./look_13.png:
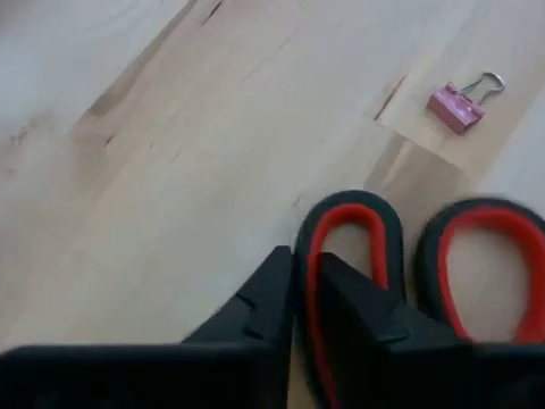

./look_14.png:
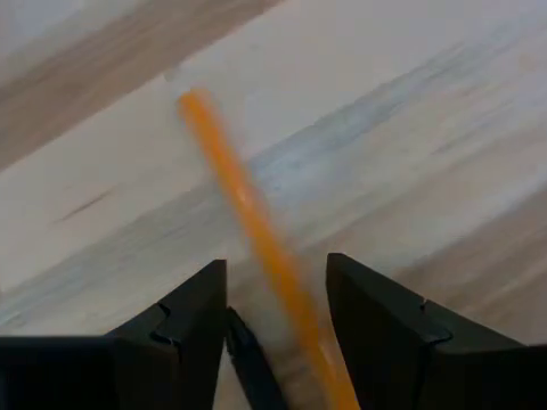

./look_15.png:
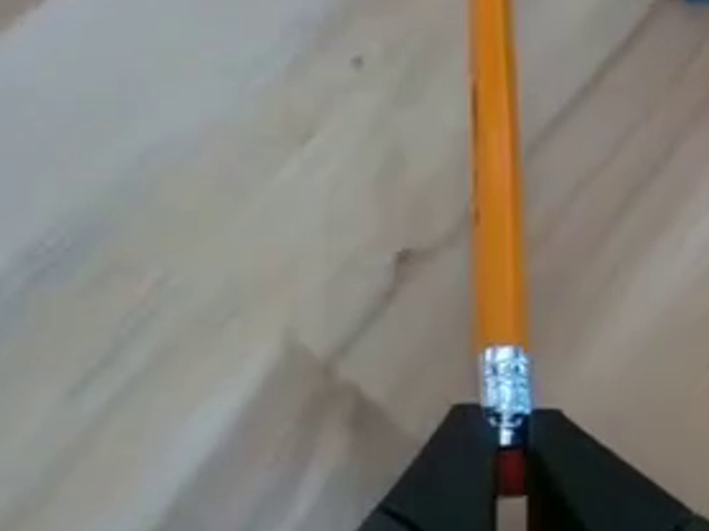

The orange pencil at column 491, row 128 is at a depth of 13.1 centimetres.
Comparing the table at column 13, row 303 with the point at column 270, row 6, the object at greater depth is the point at column 270, row 6.
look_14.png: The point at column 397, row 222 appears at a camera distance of 11.4 centimetres.
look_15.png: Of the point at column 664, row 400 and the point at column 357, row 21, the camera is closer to the point at column 664, row 400.
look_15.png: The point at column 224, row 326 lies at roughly 13.8 centimetres from the camera.
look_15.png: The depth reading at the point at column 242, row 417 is 13.0 centimetres.
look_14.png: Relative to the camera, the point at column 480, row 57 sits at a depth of 11.7 centimetres.
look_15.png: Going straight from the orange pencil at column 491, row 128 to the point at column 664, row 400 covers 5.1 centimetres.
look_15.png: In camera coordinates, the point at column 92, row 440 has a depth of 13.1 centimetres.
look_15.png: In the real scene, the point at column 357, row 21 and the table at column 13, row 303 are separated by 8.2 centimetres, point to point.
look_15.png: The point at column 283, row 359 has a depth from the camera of 13.4 centimetres.
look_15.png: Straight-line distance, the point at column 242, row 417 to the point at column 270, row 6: 8.5 centimetres.
